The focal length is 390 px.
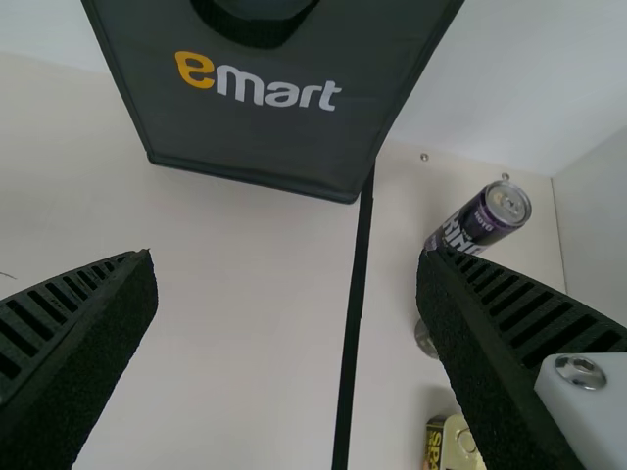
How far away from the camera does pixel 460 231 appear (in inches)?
17.77

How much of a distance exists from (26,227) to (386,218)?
0.460 m

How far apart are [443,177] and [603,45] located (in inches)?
9.65

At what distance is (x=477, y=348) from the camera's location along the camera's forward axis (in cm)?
7.6

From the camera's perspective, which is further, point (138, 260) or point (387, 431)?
point (387, 431)

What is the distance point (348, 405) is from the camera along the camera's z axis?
1.453ft

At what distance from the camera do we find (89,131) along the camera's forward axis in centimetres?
52.7

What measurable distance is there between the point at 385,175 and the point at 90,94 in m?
0.446

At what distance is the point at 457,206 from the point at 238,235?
328 millimetres

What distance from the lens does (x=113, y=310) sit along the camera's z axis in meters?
0.089

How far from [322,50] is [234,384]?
0.353 metres

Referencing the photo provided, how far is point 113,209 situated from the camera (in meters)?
0.488

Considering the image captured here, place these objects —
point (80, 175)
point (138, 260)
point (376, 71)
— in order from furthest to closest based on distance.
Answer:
1. point (80, 175)
2. point (376, 71)
3. point (138, 260)

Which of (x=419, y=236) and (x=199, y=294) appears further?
(x=419, y=236)

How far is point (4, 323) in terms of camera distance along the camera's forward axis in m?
0.076

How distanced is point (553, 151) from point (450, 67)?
0.764 feet

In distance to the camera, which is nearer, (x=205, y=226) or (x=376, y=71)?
(x=376, y=71)

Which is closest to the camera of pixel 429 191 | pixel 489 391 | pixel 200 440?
pixel 489 391

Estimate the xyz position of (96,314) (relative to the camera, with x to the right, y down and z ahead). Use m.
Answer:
(-0.047, 0.017, 0.083)

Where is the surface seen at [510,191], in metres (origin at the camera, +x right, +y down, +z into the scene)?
(0.214, -0.047, 0.416)

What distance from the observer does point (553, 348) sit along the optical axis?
72 millimetres

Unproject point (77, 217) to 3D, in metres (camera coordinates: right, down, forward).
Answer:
(-0.294, -0.021, 0.475)

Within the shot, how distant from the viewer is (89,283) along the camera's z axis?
0.094 meters
